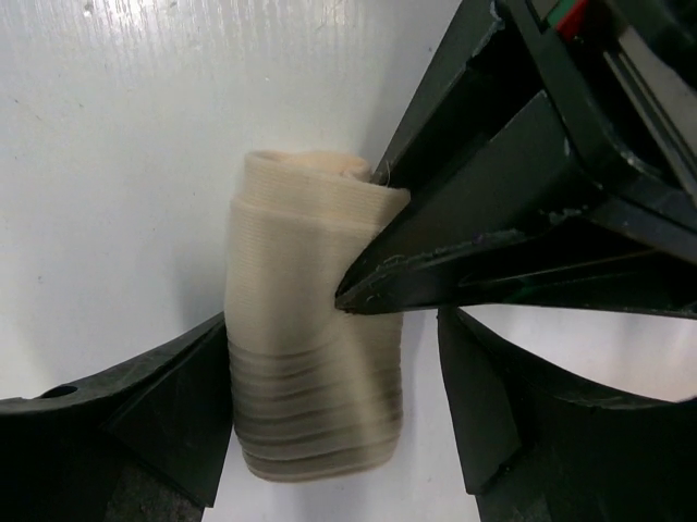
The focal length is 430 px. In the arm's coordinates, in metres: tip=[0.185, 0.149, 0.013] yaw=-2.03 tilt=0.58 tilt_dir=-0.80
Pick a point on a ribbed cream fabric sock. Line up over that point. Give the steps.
Ribbed cream fabric sock: pixel (316, 370)
Spot straight below the gripper: (342, 311)
Offset right in the picture ≈ -0.013 m
Offset up in the picture ≈ -0.002 m
Picture right, in the arm's axes = (cos(yaw), sin(yaw)) = (cos(-2.03), sin(-2.03)) = (-0.443, -0.896)
Picture up, in the arm's axes = (-sin(yaw), cos(yaw)) = (0.896, -0.443)
Move = offset right * picture right + offset up * picture up = -0.013 * (-0.443, -0.896) + (-0.002) * (0.896, -0.443) = (0.004, 0.013) m
Target = tip + move = (0.185, 0.149) + (0.004, 0.013) = (0.189, 0.162) m
Length of the move = sqrt(0.004^2 + 0.013^2) = 0.014 m
Lined up to begin with (within 0.02 m)? 0.014 < 0.02, so yes
